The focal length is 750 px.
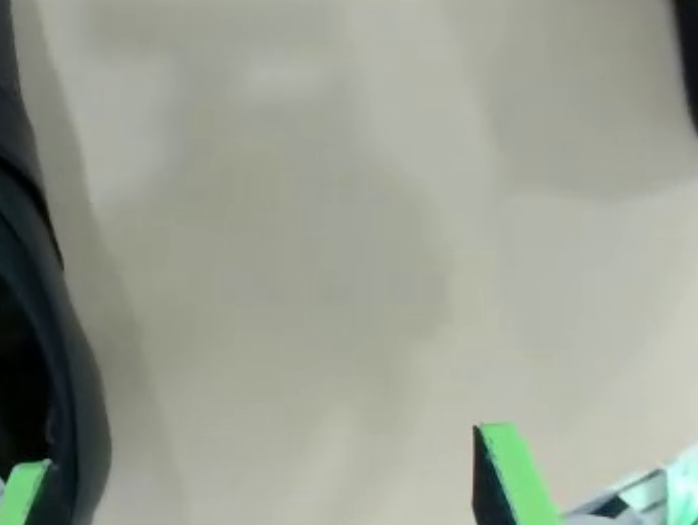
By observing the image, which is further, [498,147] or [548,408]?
[548,408]

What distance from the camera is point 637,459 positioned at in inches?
12.92

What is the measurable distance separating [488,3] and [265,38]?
0.272 ft

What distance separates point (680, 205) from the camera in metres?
0.30

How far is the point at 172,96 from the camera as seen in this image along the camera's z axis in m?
0.23

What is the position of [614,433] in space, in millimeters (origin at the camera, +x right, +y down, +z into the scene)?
(121, 76, 319)

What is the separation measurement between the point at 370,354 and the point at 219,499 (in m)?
0.08

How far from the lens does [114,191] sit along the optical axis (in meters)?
0.24

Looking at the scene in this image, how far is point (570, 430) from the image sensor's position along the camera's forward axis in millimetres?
312

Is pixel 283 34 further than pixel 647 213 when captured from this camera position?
No

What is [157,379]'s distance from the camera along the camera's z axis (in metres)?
0.26

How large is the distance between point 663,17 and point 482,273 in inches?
5.19

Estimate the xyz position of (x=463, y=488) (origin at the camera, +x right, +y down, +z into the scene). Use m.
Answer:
(0.049, 0.094, 0.302)

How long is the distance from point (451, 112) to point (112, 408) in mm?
160

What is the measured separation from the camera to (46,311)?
0.16 meters

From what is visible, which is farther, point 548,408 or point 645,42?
point 548,408

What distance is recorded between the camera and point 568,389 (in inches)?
12.04

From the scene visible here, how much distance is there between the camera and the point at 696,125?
295 mm

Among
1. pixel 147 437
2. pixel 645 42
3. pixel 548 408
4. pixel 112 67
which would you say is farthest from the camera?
pixel 548 408

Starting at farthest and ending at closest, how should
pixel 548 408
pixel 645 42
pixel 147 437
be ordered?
pixel 548 408 > pixel 645 42 > pixel 147 437

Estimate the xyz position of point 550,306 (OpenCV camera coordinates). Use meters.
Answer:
(0.081, 0.018, 0.293)

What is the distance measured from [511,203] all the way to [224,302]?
112 mm
